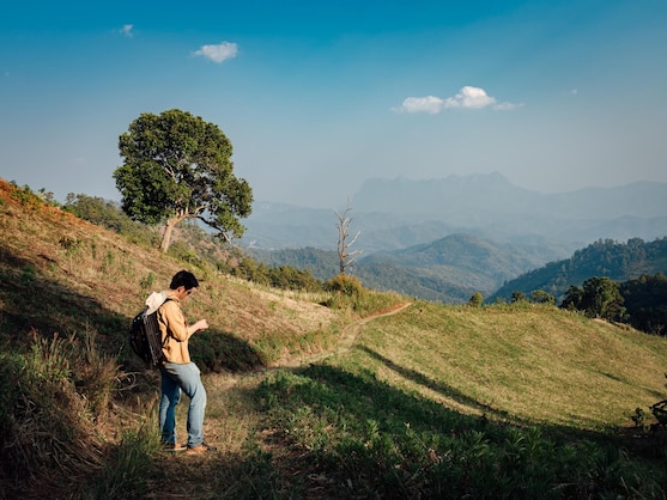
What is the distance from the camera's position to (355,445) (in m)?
5.16

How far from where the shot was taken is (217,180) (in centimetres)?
3521

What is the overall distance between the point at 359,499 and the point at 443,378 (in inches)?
544

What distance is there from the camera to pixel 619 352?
1142 inches

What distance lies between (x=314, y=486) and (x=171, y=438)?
2278 millimetres

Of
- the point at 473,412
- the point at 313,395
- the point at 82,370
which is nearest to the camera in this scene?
the point at 82,370

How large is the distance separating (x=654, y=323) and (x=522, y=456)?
89480 mm

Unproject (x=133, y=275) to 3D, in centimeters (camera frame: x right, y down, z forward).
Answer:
(-770, 100, 1508)

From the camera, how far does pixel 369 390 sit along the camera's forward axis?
39.8ft

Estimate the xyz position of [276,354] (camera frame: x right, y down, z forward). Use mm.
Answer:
(-2068, 3772, 14029)

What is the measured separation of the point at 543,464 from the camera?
450 centimetres

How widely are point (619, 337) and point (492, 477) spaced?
35944 millimetres

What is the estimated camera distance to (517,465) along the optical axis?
4515 mm

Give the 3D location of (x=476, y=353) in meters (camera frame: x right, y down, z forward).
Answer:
(8.00, 5.83, 21.80)

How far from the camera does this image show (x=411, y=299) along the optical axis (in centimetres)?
3047

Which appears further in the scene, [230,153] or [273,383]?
[230,153]

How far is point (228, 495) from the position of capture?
14.7ft

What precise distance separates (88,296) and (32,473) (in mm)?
8433

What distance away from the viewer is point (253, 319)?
1646 centimetres

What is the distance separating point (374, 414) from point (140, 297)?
9.19 meters

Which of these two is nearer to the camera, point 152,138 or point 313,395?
point 313,395

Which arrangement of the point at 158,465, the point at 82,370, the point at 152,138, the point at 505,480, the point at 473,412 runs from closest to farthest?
the point at 505,480
the point at 158,465
the point at 82,370
the point at 473,412
the point at 152,138

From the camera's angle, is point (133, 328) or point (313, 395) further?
point (313, 395)
